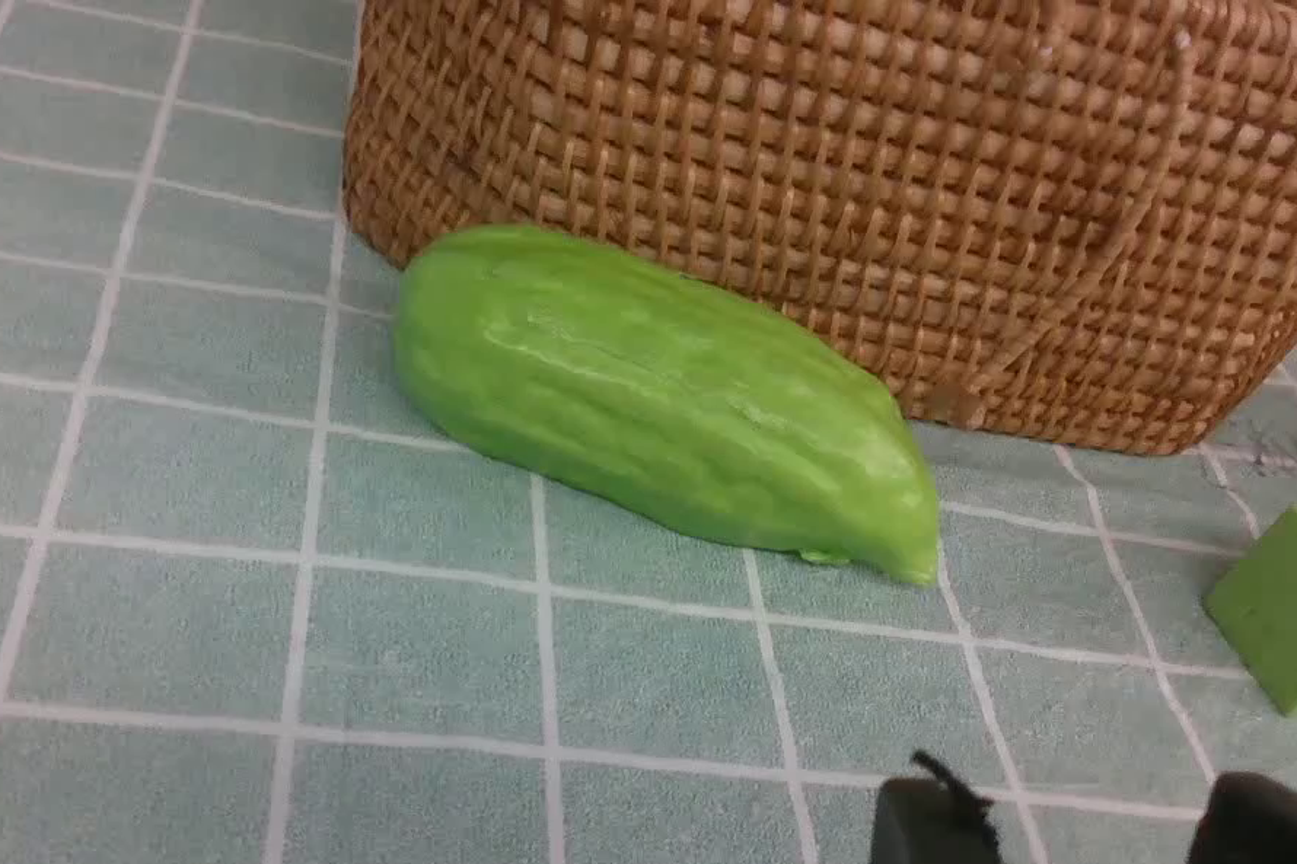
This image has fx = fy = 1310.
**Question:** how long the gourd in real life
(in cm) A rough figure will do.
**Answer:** Around 13 centimeters

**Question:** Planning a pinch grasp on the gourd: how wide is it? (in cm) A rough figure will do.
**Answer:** Around 5 centimeters

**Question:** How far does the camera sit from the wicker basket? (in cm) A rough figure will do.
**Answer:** Around 28 centimeters

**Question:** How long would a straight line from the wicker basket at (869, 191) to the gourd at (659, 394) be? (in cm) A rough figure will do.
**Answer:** Around 6 centimeters

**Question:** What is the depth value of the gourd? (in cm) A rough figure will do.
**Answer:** Around 28 centimeters

